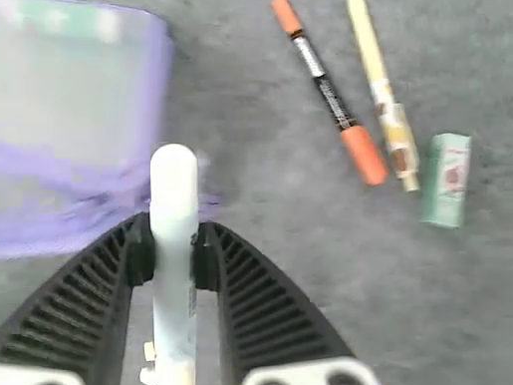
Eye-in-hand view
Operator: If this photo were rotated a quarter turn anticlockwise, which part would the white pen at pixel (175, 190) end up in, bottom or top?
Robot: bottom
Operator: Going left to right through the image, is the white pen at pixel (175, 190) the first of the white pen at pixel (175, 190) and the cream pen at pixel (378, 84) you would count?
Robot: yes
